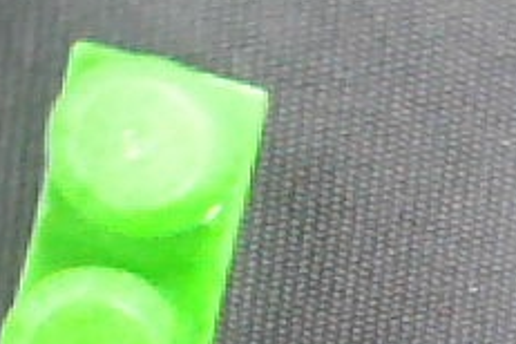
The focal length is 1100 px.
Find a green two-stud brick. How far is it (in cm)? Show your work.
Pixel: (132, 280)
Endpoints: (34, 232), (228, 277)
Apparent size = √((228 − 34)² + (277 − 232)²) = 199 px
True size ≈ 3.1 cm
Distance from the camera = focal length × true size ÷ apparent size = 1100 × 3.1 ÷ 199 = 17.1 cm
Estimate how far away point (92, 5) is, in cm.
21.6
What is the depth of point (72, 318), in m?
0.166
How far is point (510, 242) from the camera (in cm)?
23.0
